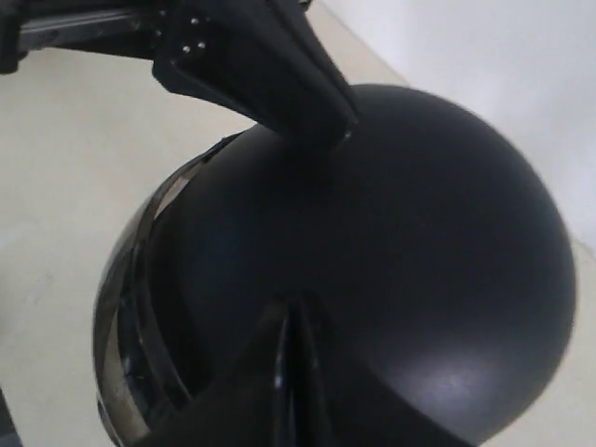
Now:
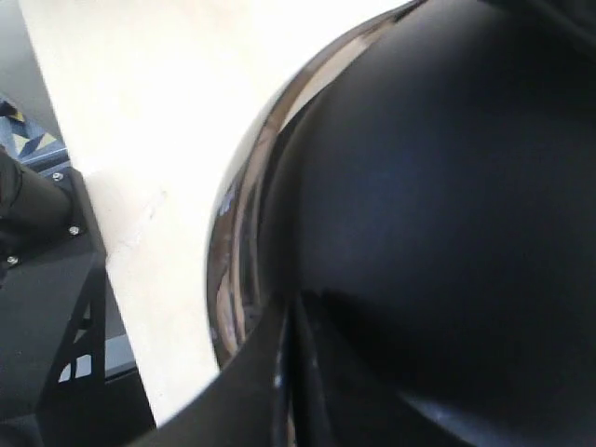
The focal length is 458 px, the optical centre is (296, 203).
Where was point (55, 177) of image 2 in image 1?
out of view
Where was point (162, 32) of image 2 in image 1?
[58, 138]
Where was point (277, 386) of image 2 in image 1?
on the gripper
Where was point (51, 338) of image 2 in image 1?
out of view
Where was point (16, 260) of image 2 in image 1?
out of view
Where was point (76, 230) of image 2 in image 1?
out of view
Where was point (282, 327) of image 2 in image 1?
on the gripper
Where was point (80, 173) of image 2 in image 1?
out of view
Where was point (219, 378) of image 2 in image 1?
on the gripper
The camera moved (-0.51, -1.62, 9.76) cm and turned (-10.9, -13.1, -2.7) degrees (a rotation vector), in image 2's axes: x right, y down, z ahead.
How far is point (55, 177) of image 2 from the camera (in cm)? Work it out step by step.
Same point in image 1: out of view, so can't triangulate
Depth by eye ≈ 48.7 cm
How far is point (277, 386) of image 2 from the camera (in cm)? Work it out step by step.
Same point in image 1: it moves with the camera, so can't triangulate
Depth by eye ≈ 7.5 cm
